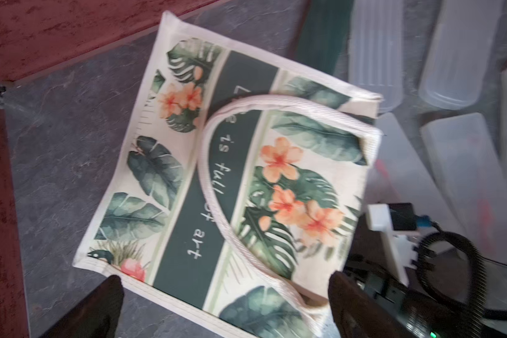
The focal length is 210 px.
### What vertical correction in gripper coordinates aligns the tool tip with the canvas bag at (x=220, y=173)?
2.4 centimeters down

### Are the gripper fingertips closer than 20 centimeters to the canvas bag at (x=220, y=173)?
yes

